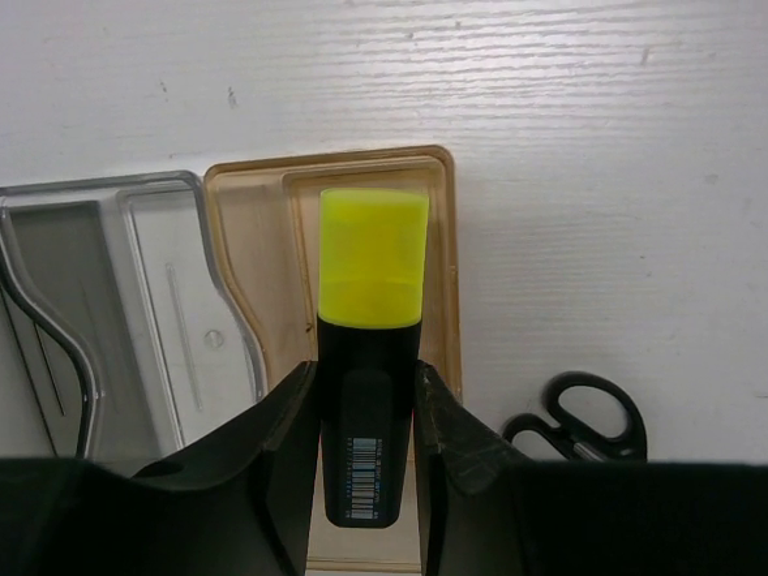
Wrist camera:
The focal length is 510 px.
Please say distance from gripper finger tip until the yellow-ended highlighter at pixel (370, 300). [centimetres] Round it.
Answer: 3 centimetres
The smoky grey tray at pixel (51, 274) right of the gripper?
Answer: nope
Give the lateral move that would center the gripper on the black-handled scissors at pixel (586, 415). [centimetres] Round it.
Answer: right 10 centimetres
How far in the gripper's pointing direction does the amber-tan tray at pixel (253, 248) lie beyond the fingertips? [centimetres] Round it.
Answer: 9 centimetres
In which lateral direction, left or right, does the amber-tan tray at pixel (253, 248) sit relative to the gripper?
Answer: left
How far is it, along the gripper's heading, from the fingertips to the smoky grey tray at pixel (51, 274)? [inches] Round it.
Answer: 4 inches
